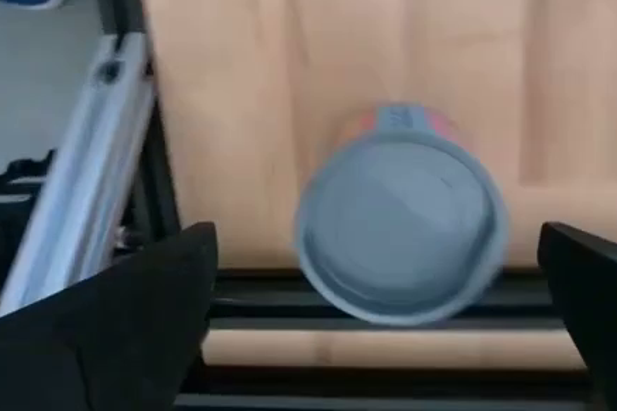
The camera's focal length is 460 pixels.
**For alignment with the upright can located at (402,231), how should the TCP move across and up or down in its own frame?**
Right by 0.4 in / down by 0.8 in.

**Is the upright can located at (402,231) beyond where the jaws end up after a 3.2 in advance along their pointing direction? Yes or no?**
No.

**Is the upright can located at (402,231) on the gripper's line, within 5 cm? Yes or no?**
Yes.

